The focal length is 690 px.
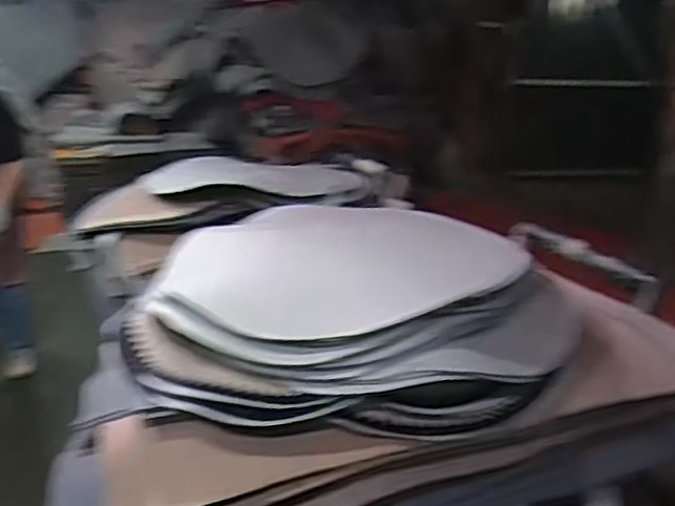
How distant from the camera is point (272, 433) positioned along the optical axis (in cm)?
149.8

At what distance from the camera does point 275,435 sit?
149.7 centimetres

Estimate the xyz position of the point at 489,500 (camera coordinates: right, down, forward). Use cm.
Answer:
(37.9, 61.6, 171.2)

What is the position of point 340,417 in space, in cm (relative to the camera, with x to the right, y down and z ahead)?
(0.7, 36.2, 151.4)

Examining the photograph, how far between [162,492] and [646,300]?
136.9 centimetres

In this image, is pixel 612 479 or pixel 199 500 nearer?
pixel 199 500

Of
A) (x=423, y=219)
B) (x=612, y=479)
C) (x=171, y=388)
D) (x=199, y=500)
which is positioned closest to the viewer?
(x=199, y=500)

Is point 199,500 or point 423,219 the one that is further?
point 423,219

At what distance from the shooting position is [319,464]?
4.933ft

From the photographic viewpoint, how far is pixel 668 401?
1762 millimetres

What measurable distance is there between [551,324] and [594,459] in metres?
0.360

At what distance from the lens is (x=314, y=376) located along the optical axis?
1532mm

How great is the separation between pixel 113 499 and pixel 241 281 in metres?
0.586

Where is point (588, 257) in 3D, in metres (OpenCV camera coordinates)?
(0.755, 0.014, 2.073)

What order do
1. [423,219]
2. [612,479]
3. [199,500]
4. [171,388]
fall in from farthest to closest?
[423,219] → [612,479] → [171,388] → [199,500]

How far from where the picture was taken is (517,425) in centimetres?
169.7

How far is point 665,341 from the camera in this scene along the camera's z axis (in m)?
1.749

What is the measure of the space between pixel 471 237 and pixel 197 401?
844mm

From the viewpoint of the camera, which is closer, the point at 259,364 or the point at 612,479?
the point at 259,364

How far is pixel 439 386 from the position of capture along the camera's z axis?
159.6 cm

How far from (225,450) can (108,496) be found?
0.273 m

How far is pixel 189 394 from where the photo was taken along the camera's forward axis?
154.0 cm

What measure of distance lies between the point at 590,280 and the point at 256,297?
1038 mm
